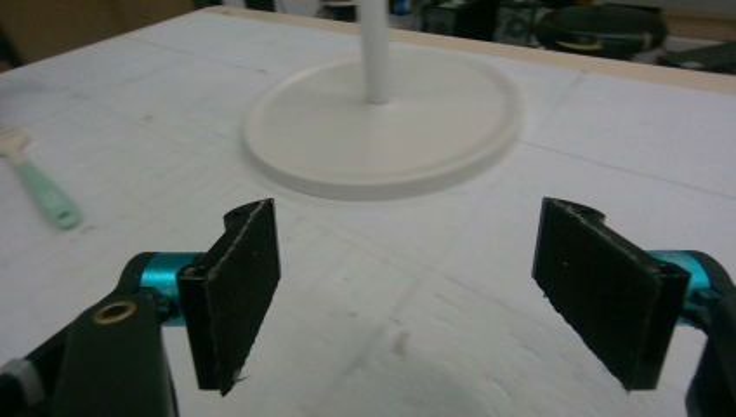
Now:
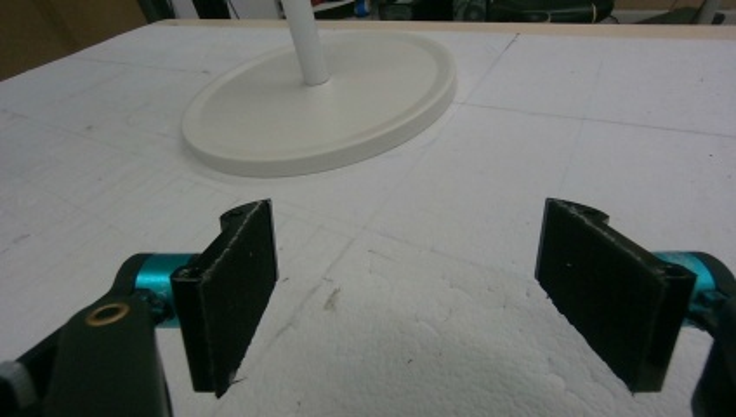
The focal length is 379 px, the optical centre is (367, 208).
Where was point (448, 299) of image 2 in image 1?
[519, 361]
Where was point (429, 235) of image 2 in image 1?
[498, 286]
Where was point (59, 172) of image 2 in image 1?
[121, 163]
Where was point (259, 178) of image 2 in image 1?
[321, 197]
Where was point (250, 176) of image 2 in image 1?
[313, 194]
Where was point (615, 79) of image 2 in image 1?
[690, 136]
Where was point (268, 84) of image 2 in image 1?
[329, 96]
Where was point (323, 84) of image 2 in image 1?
[387, 104]
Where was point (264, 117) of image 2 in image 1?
[328, 133]
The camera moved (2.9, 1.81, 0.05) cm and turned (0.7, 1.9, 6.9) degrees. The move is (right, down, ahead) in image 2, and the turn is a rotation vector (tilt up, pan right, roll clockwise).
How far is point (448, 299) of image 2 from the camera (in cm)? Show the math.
Same point in image 1: (519, 361)
Lens distortion: small
Without the rotation = (519, 361) rotated by (-0.7, -1.9, -6.9) degrees = (523, 346)
Disparity in x = 523 - 448 = 75 px
Pixels from centre = 523 - 367 = 156 px
Depth = (focal length * move right - pixels from centre * move ahead) / disparity = (379 * 2.9 - 156 * 0.05) / 75 = (1099.1 - 7.8) / 75 = 1091.3 / 75 = 14.6 cm
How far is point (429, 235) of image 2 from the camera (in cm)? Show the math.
Same point in image 1: (498, 286)
Lens distortion: small
Without the rotation = (498, 286) rotated by (-0.7, -1.9, -6.9) degrees = (493, 274)
Disparity in x = 493 - 429 = 64 px
Pixels from centre = 493 - 367 = 126 px
Depth = (focal length * move right - pixels from centre * move ahead) / disparity = (379 * 2.9 - 126 * 0.05) / 64 = (1099.1 - 6.3) / 64 = 1092.8 / 64 = 17.1 cm
